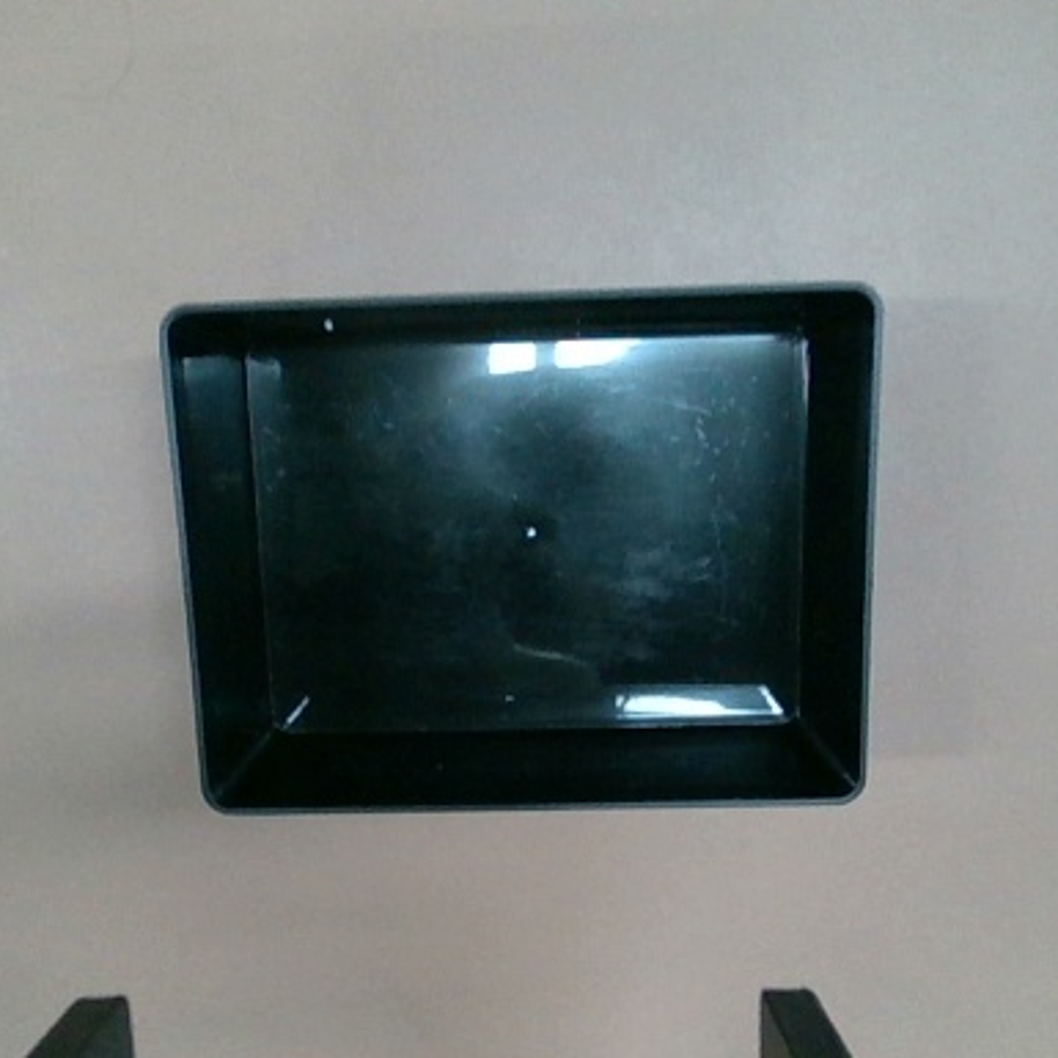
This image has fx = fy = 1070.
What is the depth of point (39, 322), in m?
0.575
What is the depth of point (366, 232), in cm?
56.0
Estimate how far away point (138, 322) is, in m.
0.574
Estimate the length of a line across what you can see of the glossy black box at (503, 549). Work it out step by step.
True size: about 32.6 cm
Edge pixels: (186, 555), (870, 543)
Size in pixels = sqrt((870 - 186)^2 + (555 - 543)^2) = 684 px
